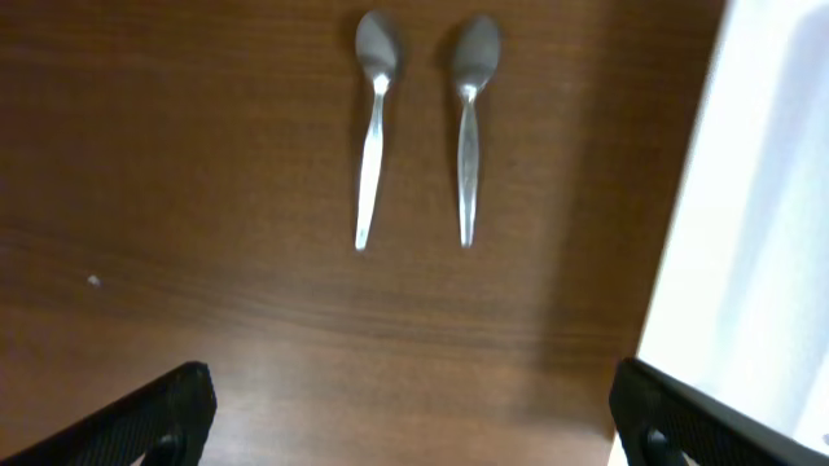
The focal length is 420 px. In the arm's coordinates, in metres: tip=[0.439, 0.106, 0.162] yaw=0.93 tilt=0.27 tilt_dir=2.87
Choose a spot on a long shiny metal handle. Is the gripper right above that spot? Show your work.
Long shiny metal handle: at (468, 144)
Where the gripper would land: (443, 232)
Offset right in the picture ~ 0.014 m
Offset up in the picture ~ 0.055 m
Picture right, in the arm's axes = (cos(yaw), sin(yaw)) = (cos(0.93), sin(0.93)) = (0.598, 0.802)
Picture up, in the arm's axes = (-sin(yaw), cos(yaw)) = (-0.802, 0.598)
Move = offset right * picture right + offset up * picture up = 0.014 * (0.598, 0.802) + 0.055 * (-0.802, 0.598) = (-0.036, 0.044) m
Goal = tip + move = (0.439, 0.106) + (-0.036, 0.044) = (0.403, 0.150) m
Length of the move = sqrt((-0.036)**2 + 0.044**2) = 0.057 m
Lined up (within 0.02 m)? 0.057 >= 0.02, so no
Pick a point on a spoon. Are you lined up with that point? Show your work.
Spoon: at (476, 52)
Where the gripper would land: (443, 232)
Offset right in the picture ~ 0.017 m
Offset up in the picture ~ 0.105 m
Picture right, in the arm's axes = (cos(yaw), sin(yaw)) = (cos(0.93), sin(0.93)) = (0.598, 0.802)
Picture up, in the arm's axes = (-sin(yaw), cos(yaw)) = (-0.802, 0.598)
Move = offset right * picture right + offset up * picture up = 0.017 * (0.598, 0.802) + 0.105 * (-0.802, 0.598) = (-0.074, 0.076) m
Goal = tip + move = (0.439, 0.106) + (-0.074, 0.076) = (0.365, 0.182) m
Length of the move = sqrt((-0.074)**2 + 0.076**2) = 0.106 m
Lined up (within 0.02 m)? 0.106 >= 0.02, so no
